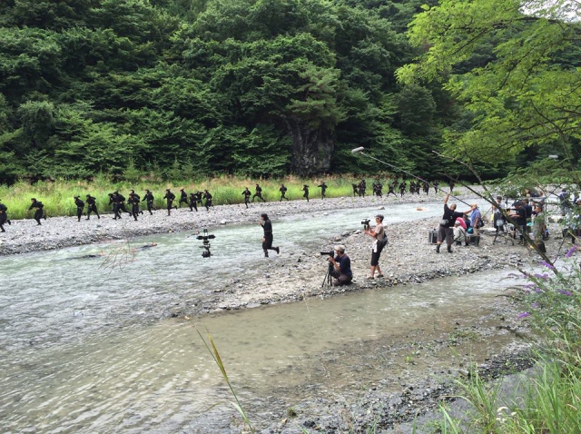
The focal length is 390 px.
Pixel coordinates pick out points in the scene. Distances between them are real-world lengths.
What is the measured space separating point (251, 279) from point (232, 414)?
19.7ft

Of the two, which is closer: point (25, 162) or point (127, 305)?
point (127, 305)

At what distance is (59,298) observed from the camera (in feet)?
31.9

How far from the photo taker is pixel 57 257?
14.6 metres

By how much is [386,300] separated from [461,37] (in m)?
5.55

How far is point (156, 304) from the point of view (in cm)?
893

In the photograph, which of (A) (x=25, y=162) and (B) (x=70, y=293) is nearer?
(B) (x=70, y=293)

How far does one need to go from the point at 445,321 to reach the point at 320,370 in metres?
3.00

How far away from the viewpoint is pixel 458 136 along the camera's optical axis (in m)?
8.30

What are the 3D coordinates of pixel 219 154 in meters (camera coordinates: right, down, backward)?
(-7.47, -6.52, -40.34)

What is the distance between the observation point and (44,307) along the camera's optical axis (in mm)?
9039

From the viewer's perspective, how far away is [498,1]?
6.43m

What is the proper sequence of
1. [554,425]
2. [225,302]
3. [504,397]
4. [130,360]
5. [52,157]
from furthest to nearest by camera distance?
[52,157] > [225,302] > [130,360] > [504,397] > [554,425]

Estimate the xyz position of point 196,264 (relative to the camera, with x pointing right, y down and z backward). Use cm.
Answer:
(-313, 159, -1281)

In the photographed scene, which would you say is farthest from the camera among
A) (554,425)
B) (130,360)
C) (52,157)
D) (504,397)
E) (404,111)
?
(404,111)

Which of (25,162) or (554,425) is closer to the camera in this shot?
(554,425)

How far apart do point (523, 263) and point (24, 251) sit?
1801 centimetres

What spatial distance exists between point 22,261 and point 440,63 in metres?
14.9

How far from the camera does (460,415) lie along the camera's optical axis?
4.19 meters

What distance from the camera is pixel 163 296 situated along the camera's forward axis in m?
9.55

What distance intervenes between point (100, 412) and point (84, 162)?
1279 inches

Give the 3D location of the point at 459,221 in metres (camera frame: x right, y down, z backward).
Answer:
(6.30, 0.19, -14.34)

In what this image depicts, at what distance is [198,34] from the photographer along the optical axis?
46.2m
